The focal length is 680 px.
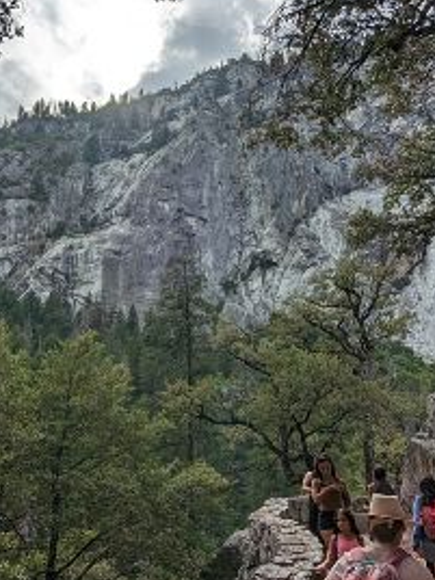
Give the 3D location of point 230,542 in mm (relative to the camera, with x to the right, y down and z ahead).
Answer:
(221, 4971, 13887)

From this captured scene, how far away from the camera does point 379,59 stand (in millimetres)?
7638

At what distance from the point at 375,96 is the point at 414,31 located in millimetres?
3148

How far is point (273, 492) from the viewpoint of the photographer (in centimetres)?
2941

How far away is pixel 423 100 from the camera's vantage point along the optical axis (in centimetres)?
1130

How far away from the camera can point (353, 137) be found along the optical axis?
996 cm

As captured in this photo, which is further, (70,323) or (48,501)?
(70,323)

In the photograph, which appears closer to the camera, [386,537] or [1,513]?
[386,537]

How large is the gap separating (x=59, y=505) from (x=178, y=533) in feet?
11.4

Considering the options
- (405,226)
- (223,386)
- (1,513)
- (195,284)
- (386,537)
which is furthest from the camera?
(195,284)

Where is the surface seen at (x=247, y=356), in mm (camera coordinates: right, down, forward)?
(982, 2198, 23403)

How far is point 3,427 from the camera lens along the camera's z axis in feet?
52.8

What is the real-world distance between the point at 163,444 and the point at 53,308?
47.7 m

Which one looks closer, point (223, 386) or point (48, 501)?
point (48, 501)

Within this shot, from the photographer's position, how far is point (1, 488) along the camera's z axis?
16.2 metres

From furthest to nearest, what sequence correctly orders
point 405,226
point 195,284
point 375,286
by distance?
1. point 195,284
2. point 375,286
3. point 405,226

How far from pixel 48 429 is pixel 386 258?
9.23 metres

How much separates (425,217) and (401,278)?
7.54m

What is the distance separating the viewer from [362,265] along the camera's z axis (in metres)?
21.3

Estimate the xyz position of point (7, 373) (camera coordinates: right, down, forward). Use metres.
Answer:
(-5.33, 2.09, 16.99)

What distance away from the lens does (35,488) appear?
16.4m

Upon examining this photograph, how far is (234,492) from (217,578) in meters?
20.5

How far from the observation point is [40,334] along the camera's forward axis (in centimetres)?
6640
